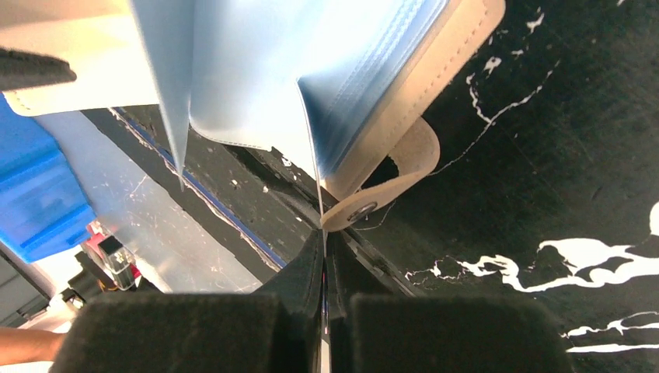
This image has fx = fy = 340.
<question>Say which is nearer to the lens: the surface at (x=439, y=134) or the surface at (x=279, y=232).</question>
<answer>surface at (x=439, y=134)</answer>
<question>Find the distance between the surface at (x=420, y=245) and the camera. Answer in cm. Digits only.</question>
<answer>15.2</answer>
<question>What's the distance to the surface at (x=239, y=189) from the camera position? Answer in cm. Digits only.</question>
<answer>22.5</answer>
<question>Less than 40 centimetres between the lens and the surface at (x=116, y=285)? Reply YES or NO.</question>
<answer>NO</answer>
<question>Depth reading at the surface at (x=172, y=176)? Answer in cm. Digits only.</question>
<answer>26.8</answer>
<question>What distance is the surface at (x=439, y=263) from the camera at? Answer in cm. Digits only.</question>
<answer>15.3</answer>
